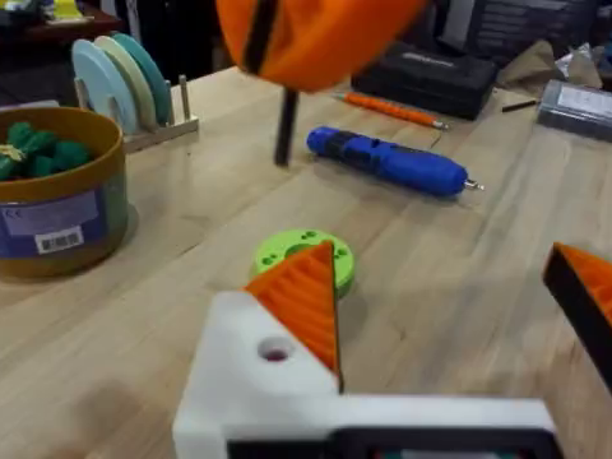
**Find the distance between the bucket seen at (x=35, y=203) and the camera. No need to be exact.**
It's about 349 mm away.

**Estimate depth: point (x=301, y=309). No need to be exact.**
Estimated at 153 mm.

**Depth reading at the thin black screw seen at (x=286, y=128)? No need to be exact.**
Looks like 136 mm.

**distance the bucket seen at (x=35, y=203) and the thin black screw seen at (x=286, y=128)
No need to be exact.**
Roughly 285 mm in a straight line.

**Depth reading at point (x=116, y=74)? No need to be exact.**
539 mm, roughly.

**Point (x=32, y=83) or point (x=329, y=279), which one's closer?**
Closer: point (x=329, y=279)

